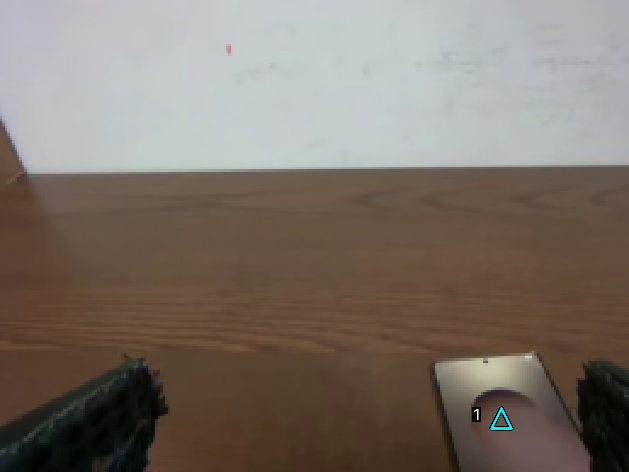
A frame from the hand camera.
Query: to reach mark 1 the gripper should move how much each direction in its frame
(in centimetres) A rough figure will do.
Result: right by 9 cm, down by 15 cm, forward by 12 cm
